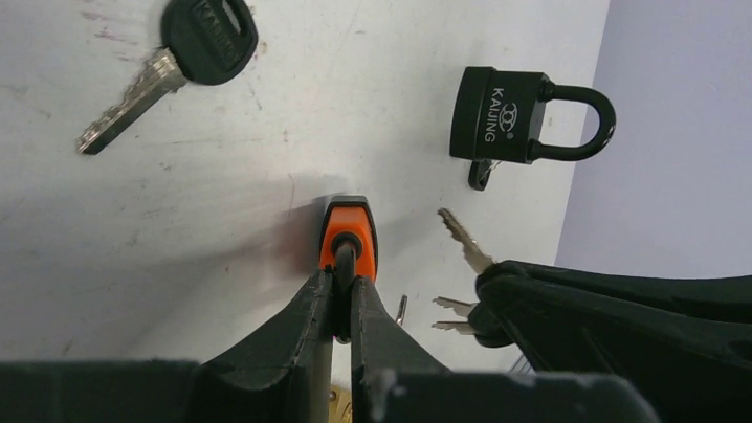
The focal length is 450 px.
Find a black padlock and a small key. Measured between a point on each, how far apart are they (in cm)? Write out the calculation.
Black padlock: pixel (501, 96), depth ≈ 26.5 cm
Small key: pixel (208, 28), depth ≈ 12.7 cm
Offset across the image ≈ 12.8 cm
Depth offset = 26.5 − 12.7 = 13.8 cm
Total distance = √(offset across the image² + depth offset²) = √(12.8² + 13.8²) = 18.8 cm
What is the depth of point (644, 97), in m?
0.60
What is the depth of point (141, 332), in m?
0.14
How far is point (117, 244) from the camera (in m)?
0.13
